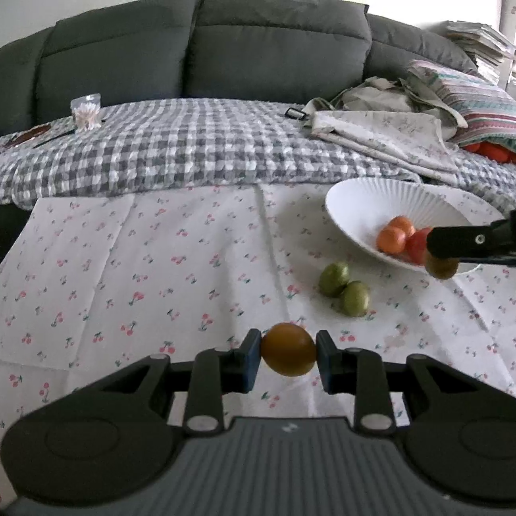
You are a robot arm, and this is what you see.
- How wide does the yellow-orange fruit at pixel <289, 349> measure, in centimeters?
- Maybe 2.6 centimeters.
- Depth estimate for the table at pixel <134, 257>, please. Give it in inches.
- 11.9 inches, roughly.
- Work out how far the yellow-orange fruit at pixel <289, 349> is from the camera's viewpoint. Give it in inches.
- It's roughly 5.5 inches from the lens.
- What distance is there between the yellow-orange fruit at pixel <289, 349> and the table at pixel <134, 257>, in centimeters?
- Estimated: 24.3 centimeters.
